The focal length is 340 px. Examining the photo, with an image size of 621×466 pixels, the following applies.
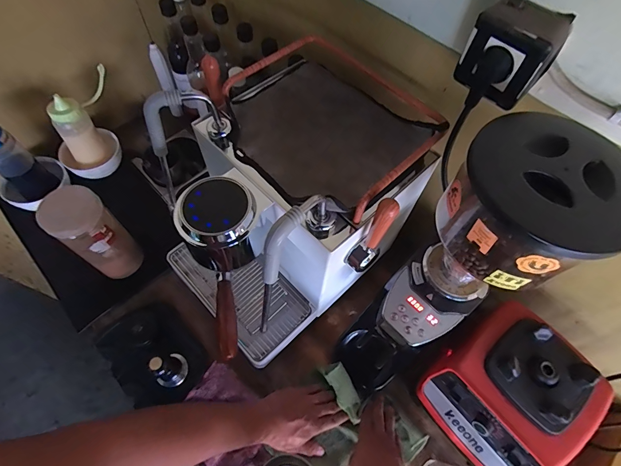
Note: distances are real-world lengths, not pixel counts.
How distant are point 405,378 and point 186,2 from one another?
0.914m

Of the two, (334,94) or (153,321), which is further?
(153,321)

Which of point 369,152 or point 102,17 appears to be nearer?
point 369,152

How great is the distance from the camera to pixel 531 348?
0.503m

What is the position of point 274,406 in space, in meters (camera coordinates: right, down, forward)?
(-0.054, 0.264, 0.515)

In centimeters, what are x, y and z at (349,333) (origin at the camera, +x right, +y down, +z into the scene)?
(7.5, 19.1, 64.6)

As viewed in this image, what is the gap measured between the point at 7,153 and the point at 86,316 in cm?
84.6

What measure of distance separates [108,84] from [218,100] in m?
0.441

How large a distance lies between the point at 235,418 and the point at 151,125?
16.01 inches

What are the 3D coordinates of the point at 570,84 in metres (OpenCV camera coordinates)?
(0.275, -0.157, 0.359)

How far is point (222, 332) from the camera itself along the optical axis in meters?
0.506

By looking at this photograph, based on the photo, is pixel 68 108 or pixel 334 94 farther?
pixel 68 108

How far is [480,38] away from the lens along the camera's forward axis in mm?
353

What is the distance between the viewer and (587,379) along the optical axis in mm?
473

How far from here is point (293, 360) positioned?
64.8 cm

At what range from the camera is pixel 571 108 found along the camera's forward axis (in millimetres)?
377

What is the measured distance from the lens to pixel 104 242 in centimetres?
58.3

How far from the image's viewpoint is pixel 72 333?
1.267 metres

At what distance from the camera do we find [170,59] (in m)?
0.754

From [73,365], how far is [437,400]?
4.293 feet

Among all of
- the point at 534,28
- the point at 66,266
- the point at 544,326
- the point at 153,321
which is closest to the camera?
the point at 534,28

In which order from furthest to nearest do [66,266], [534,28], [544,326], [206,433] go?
[66,266] → [544,326] → [206,433] → [534,28]

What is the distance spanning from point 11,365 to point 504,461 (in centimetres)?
154.8
